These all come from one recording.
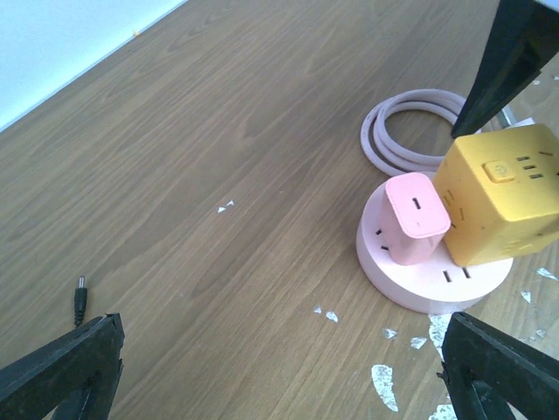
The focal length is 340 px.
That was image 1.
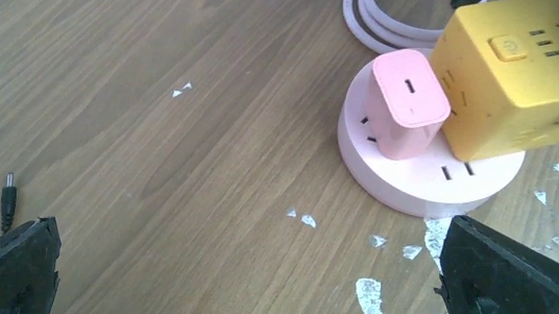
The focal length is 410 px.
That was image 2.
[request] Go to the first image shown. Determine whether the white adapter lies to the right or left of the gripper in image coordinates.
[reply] right
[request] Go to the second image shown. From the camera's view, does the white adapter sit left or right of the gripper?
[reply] right
